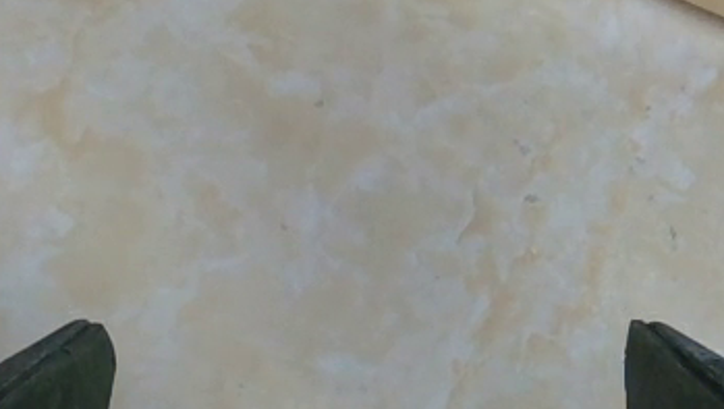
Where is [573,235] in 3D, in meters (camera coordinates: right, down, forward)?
(0.098, 0.015, 0.415)

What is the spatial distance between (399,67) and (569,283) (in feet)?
0.431

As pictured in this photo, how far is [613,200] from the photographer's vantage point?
0.423m

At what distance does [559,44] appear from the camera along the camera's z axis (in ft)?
1.472

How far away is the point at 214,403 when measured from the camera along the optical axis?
1.247 ft

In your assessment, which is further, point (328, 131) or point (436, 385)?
point (328, 131)

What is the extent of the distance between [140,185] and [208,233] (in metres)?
0.039

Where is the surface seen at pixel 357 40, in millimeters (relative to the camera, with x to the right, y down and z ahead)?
(-2, -80, 442)

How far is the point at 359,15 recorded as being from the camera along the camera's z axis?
0.447 metres

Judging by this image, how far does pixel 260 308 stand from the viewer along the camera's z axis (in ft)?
1.295

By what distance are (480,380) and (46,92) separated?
0.240 meters

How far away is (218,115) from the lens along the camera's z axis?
0.424 meters

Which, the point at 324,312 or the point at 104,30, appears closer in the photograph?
the point at 324,312

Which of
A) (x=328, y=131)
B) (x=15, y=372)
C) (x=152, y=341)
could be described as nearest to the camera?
(x=15, y=372)

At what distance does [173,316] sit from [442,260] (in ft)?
0.402

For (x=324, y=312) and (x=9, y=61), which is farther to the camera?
(x=9, y=61)

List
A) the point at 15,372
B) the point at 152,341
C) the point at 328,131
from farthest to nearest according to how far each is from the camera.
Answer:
the point at 328,131, the point at 152,341, the point at 15,372

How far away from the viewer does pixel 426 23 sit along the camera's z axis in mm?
447

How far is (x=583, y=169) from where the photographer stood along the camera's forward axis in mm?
427

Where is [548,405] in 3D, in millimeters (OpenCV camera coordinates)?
(81, 88, 388)

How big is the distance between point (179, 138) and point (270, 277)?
7.9cm

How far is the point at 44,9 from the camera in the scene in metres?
0.437

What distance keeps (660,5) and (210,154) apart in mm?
241
